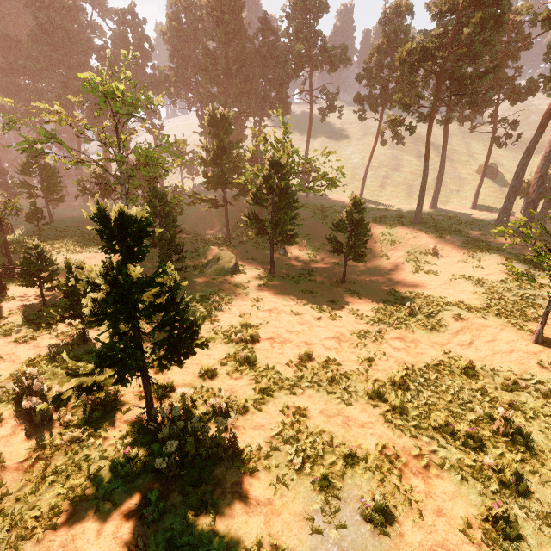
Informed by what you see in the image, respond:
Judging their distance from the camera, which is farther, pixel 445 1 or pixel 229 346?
pixel 445 1

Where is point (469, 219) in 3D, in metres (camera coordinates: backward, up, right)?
(-31.44, 6.43, 22.15)

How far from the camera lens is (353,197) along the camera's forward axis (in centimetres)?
1822

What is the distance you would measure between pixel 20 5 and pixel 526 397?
286ft

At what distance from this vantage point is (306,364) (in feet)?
34.8

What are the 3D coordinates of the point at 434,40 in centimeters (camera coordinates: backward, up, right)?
(-2453, 2097, 1414)

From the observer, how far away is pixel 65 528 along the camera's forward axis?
18.0 feet

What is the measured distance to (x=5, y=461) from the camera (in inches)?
255

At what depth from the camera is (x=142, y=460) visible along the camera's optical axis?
6926 millimetres

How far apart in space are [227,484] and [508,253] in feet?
85.1

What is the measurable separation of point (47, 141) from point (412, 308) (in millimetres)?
25947

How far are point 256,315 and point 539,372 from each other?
1163cm

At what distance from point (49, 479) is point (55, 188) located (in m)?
34.8

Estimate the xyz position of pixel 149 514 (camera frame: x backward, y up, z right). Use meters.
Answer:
(-5.62, -4.87, -2.57)

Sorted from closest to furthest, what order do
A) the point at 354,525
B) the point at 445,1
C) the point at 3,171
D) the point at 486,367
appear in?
the point at 354,525
the point at 486,367
the point at 445,1
the point at 3,171

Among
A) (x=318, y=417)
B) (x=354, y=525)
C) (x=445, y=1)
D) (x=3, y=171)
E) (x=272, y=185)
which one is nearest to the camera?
(x=354, y=525)

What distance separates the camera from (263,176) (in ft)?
61.7

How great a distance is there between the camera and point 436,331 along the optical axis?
1336cm

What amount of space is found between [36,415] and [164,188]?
24260mm

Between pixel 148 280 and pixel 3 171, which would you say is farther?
pixel 3 171

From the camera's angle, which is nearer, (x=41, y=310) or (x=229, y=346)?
(x=229, y=346)

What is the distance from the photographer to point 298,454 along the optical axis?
7.00 meters

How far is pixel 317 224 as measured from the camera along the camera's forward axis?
31141mm
